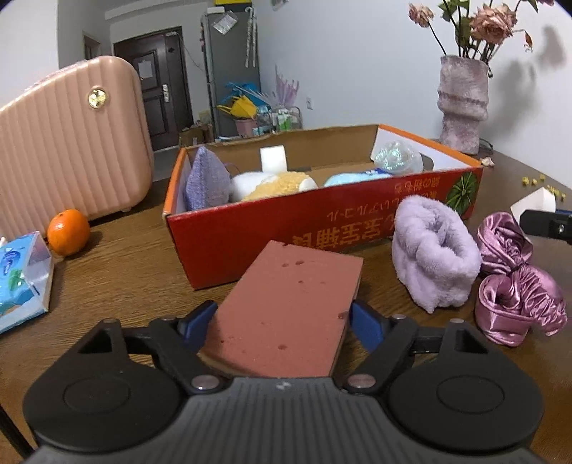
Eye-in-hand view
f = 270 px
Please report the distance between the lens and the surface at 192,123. 404.6 centimeters.
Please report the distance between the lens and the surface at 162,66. 330.6 centimeters.
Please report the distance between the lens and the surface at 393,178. 20.1 centimeters.
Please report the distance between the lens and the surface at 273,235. 19.8 centimeters.
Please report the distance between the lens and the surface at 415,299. 17.3 centimeters.
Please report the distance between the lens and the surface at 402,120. 95.8 centimeters.
